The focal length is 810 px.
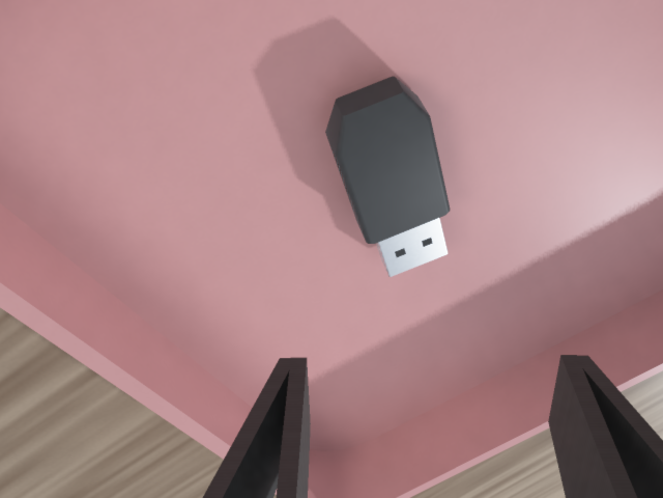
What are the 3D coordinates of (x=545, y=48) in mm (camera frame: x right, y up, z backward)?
(35, 33, -131)

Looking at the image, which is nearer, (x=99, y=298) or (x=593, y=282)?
(x=99, y=298)

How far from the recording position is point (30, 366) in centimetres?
15.4

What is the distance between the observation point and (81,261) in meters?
0.135

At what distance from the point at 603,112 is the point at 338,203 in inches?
2.00

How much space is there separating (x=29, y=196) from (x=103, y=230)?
0.013 metres

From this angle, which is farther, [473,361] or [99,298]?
[473,361]

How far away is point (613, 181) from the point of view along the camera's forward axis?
15.9 centimetres

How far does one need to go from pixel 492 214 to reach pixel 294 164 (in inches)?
1.74

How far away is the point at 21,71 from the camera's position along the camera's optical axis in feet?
0.356

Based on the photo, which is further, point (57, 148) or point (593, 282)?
point (593, 282)

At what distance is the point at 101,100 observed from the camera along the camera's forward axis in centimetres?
11.5

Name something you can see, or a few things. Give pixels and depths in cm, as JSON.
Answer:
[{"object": "USB stick", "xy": [391, 172], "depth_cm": 13.0}, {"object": "tray", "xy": [253, 248], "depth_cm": 14.4}]

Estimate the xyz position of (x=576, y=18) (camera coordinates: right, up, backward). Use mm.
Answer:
(39, 37, -128)

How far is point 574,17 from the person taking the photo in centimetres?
12.8

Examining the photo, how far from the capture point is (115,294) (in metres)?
0.143

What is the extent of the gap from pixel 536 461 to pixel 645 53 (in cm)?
14.8

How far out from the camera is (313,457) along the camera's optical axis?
0.197 meters
